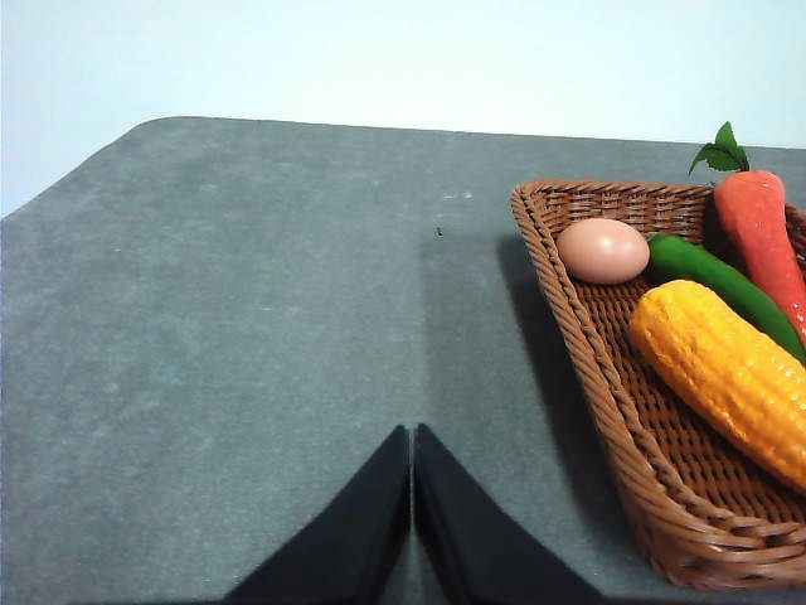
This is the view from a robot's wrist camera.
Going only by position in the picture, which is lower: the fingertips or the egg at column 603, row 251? In the picture, the fingertips appear lower than the egg at column 603, row 251.
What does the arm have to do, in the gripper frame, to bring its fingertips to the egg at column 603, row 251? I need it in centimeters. The gripper should go 12.5 cm right, 2.9 cm down and 25.9 cm forward.
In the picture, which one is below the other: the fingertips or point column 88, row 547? In the picture, point column 88, row 547 is below the fingertips.
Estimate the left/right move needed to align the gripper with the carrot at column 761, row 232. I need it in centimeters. Best guess: 22.0 cm right.
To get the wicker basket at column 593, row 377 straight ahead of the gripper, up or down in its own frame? Shift down.
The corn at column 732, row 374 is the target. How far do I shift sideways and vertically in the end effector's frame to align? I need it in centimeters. Go 14.2 cm right and 4.9 cm down.
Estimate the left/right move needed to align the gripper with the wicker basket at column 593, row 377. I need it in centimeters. Best guess: 7.2 cm right.
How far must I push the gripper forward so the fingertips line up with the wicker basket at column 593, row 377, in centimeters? Around 10.1 cm forward.
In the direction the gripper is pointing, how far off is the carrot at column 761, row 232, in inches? Something like 9.9 in.
